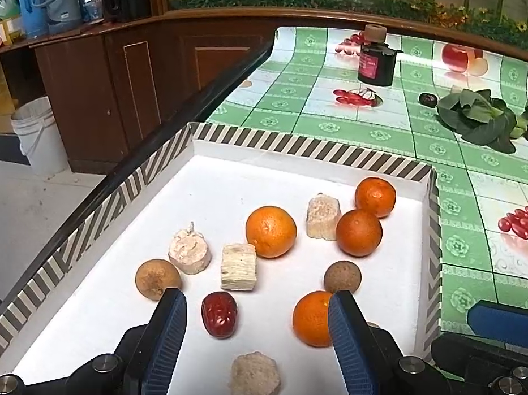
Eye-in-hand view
[request] Which item is narrower across in real life, the red date seen at 218,309 or the white bucket seen at 35,127? Return JSON.
[reply] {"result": "red date"}
[request] From the white bucket seen at 35,127, in which camera directions and by how much does the big orange seen at 271,230 lie? Left/right, up/down, forward/back please. [centimetres] Use signs: + is right and up and forward. Return JSON.
[reply] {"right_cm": 112.8, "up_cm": -45.5, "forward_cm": -125.2}
[request] Tell me whether the white bucket seen at 35,127 needs to go down or up in the image to reach the red date seen at 218,309. Return JSON.
[reply] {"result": "down"}
